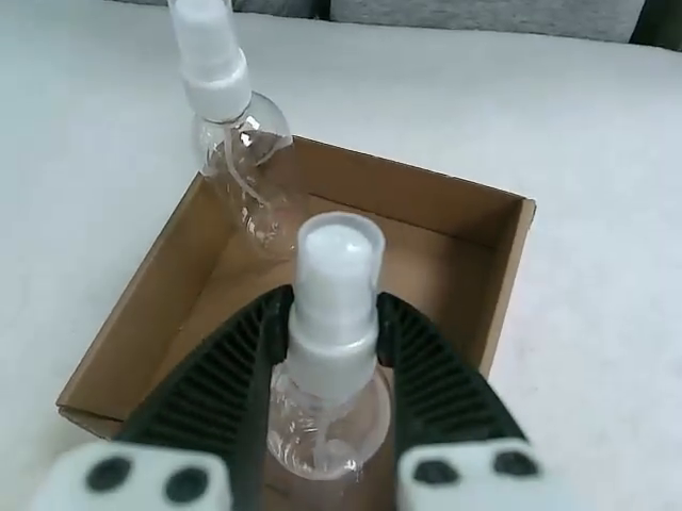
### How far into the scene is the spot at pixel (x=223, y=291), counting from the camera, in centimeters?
25.9 cm

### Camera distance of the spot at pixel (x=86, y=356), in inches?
7.7 in

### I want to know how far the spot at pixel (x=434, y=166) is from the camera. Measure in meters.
0.284 m

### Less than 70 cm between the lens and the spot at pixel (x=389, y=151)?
yep

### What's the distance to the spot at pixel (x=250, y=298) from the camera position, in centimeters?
25.5 cm

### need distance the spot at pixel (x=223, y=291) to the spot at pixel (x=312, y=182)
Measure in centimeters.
7.7 cm

